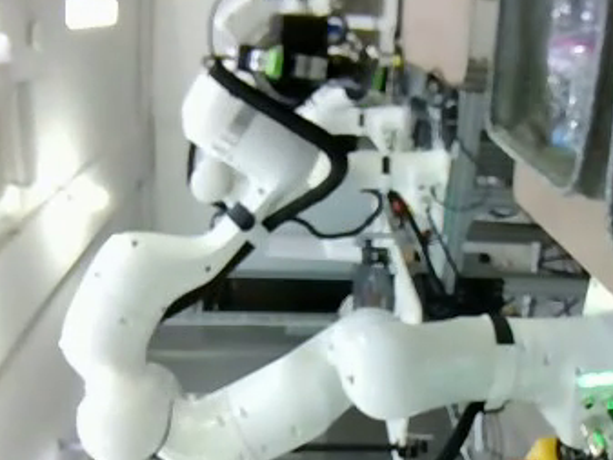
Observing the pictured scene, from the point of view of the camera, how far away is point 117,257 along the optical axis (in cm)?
75.6

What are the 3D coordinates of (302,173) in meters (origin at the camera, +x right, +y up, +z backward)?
(-0.005, 0.069, -0.811)

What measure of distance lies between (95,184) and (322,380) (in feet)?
11.906

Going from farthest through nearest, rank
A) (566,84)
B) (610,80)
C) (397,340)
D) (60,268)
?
1. (60,268)
2. (397,340)
3. (566,84)
4. (610,80)

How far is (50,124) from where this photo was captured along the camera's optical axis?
3.461 meters

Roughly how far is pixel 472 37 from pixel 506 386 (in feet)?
3.620

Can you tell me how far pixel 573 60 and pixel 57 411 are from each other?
3.454m

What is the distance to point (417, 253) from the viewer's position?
2.082 meters

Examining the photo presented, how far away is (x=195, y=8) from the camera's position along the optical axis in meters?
5.295

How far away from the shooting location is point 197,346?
5057mm

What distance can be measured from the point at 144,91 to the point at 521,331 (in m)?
4.823

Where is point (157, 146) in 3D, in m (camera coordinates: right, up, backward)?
(-1.272, 0.727, -5.584)

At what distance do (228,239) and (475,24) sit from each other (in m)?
1.099

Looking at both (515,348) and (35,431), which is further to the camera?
(35,431)

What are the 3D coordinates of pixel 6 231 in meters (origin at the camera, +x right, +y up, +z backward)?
(-1.420, 0.027, -2.949)

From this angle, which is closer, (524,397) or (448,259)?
(524,397)

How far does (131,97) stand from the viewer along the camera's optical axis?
485.0cm

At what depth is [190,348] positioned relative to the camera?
5.015 m

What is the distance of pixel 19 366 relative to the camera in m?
3.020

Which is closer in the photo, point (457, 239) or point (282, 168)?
point (282, 168)

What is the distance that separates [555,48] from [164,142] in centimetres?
517.7

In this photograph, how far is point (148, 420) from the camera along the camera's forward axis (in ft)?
2.430

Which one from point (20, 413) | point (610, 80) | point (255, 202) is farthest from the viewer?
point (20, 413)
